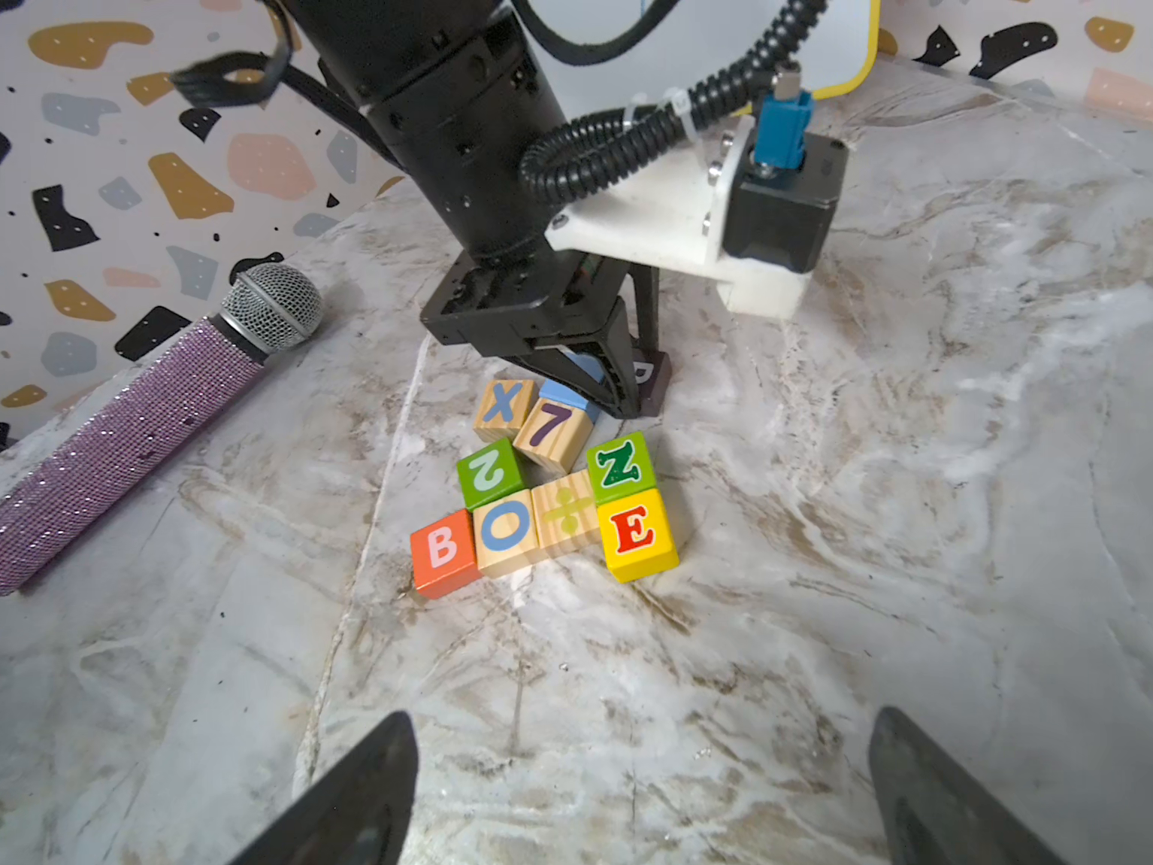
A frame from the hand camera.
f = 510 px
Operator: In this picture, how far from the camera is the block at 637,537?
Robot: 212 mm
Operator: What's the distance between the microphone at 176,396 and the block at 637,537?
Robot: 306 mm
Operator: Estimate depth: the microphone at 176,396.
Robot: 308 mm
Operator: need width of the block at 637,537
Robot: 29 mm
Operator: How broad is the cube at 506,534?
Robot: 30 mm
